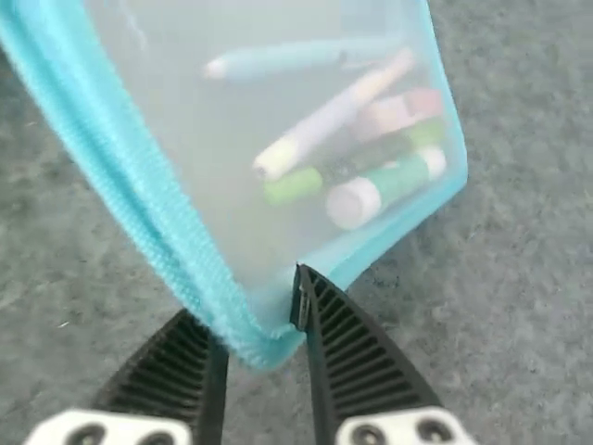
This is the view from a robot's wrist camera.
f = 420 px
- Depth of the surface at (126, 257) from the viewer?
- ~19.1 centimeters
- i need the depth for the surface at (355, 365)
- ~9.3 centimeters
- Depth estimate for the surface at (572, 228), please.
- ~27.2 centimeters
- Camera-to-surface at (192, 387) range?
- ~8.9 centimeters
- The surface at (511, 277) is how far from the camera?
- ~25.4 centimeters
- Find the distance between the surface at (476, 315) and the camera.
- ~24.4 centimeters
